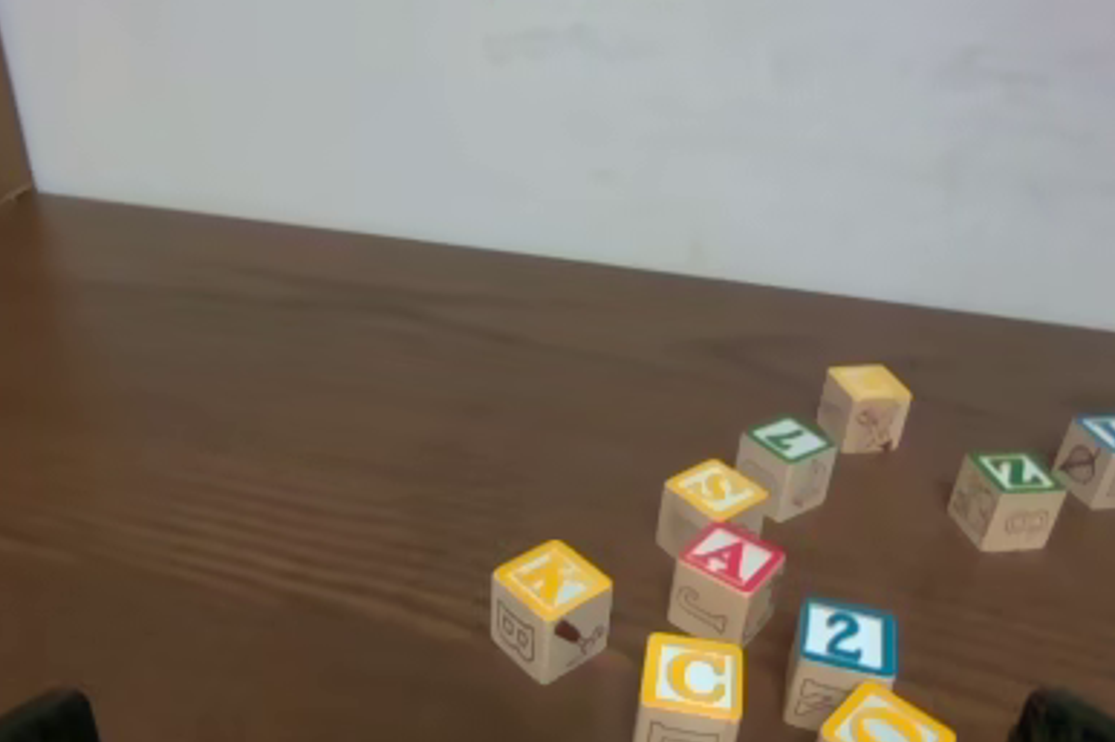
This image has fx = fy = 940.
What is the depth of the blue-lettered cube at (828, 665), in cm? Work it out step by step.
Physical span ≈ 3.1 cm
Endpoints: (790, 658), (895, 679)
Span in pixels = sqrt((895 - 790)^2 + (679 - 658)^2) = 107 px
Distance from the camera = focal length * physical span / span in pixels = 940 * 3.1 / 107 = 27.2 cm
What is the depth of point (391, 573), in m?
0.357
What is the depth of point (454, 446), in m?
0.434
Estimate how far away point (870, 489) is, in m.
0.419
